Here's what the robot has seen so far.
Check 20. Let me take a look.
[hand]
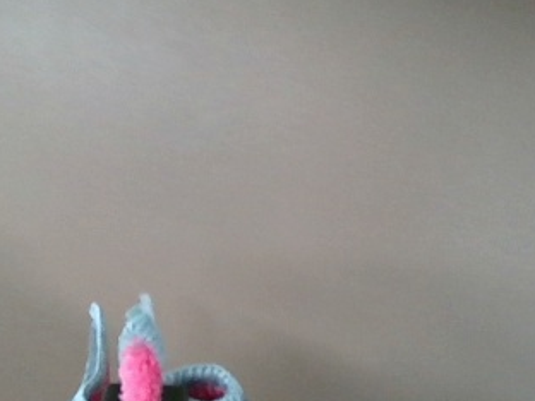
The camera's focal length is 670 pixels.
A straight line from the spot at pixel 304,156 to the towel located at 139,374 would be 0.230 metres long.
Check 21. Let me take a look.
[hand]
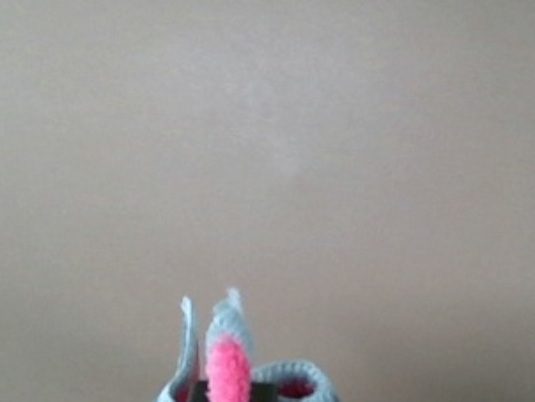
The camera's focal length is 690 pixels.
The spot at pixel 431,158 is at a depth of 0.430 metres.
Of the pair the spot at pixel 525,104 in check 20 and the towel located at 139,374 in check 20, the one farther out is the spot at pixel 525,104 in check 20.
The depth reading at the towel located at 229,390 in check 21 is 0.152 metres.
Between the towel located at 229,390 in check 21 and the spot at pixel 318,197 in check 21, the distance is 0.302 metres.
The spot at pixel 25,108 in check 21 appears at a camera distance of 0.499 metres.
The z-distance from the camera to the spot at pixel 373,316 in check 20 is 0.376 metres.
